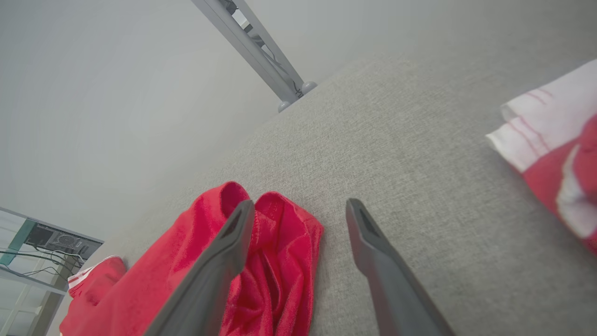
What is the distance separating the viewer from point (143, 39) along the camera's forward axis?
44.7 cm

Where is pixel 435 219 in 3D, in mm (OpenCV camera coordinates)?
(68, 16, 114)

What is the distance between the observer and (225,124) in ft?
2.01

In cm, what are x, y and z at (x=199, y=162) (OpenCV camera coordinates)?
(-29.9, -7.5, 69.4)

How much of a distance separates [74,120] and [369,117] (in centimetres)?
72.8

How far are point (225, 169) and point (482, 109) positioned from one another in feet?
0.86

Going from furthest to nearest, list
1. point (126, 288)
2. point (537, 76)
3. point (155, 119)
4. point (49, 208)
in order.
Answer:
1. point (49, 208)
2. point (155, 119)
3. point (126, 288)
4. point (537, 76)

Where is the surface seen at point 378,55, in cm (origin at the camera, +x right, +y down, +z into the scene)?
(8.1, -13.3, 22.9)

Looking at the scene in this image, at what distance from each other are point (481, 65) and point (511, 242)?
0.396 feet

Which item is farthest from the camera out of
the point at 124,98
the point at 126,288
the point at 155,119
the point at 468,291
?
the point at 155,119

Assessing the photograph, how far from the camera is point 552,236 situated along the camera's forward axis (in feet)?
0.28

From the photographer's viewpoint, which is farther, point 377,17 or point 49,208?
point 49,208

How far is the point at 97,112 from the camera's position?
0.55m

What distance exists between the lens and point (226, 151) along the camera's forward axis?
1.093 feet

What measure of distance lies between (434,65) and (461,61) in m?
0.02

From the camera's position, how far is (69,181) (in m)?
0.69

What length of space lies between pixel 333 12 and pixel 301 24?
6.8cm

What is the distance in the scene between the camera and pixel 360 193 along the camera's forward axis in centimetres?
14.8

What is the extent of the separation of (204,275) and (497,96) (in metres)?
0.17

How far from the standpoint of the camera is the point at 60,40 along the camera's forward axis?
0.42 meters

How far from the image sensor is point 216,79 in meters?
0.52

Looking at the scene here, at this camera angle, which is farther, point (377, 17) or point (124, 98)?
point (124, 98)
